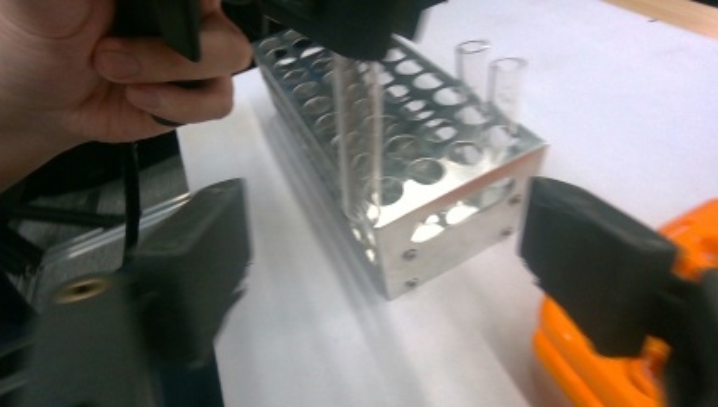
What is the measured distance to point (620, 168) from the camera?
26.1 centimetres

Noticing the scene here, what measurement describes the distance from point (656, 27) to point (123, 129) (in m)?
0.482

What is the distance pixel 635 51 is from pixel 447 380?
1.188 feet

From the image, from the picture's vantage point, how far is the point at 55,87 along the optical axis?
0.511 ft

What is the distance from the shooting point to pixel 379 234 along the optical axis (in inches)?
6.89

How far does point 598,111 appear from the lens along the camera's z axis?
0.996 ft

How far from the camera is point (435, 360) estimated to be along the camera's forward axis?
197 millimetres

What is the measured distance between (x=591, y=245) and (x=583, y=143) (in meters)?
0.251

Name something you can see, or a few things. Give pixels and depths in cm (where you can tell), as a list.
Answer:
- silver rack (442, 194): 17.7 cm
- held tube (357, 128)

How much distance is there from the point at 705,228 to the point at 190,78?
0.244 meters

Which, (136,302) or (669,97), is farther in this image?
(669,97)

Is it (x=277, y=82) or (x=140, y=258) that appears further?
(x=277, y=82)

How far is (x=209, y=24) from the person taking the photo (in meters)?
0.156

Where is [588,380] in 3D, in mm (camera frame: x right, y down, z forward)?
(89, 69, 142)

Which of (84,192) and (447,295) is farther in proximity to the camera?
(84,192)

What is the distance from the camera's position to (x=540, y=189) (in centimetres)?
8.7

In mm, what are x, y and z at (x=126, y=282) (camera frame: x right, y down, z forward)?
(-41, 14, 64)

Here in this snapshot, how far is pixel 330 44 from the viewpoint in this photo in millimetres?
100
